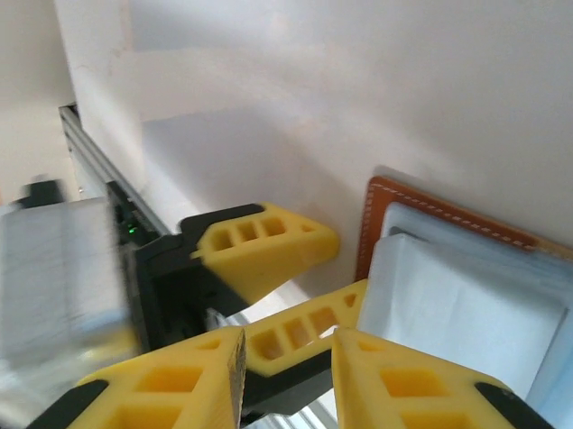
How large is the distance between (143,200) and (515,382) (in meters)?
0.360

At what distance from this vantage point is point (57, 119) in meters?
0.554

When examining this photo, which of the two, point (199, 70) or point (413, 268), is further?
point (199, 70)

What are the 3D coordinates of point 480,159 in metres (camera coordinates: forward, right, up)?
(0.106, 0.058, 0.016)

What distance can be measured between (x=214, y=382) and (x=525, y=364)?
9.5cm

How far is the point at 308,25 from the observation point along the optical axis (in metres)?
0.138

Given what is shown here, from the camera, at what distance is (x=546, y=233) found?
0.325 ft

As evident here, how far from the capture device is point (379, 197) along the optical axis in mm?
136

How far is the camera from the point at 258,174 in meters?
0.196

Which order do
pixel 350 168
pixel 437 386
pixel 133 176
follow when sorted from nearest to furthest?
pixel 437 386
pixel 350 168
pixel 133 176

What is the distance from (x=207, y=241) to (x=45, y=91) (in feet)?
1.754

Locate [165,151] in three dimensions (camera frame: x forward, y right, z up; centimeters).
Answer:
(28.8, -9.8, 5.1)

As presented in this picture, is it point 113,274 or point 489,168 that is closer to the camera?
point 113,274

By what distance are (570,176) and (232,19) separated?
0.154 metres

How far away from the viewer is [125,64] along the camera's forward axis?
0.294 m

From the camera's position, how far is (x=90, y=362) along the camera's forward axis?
7.6 centimetres

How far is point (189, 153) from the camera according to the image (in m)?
0.255

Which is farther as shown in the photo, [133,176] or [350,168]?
[133,176]

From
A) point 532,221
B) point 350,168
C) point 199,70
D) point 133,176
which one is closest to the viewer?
point 532,221

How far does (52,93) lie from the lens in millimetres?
530

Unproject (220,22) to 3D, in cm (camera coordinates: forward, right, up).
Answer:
(17.9, -3.3, 9.8)

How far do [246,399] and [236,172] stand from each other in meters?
0.134

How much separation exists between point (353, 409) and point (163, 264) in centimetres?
9.6
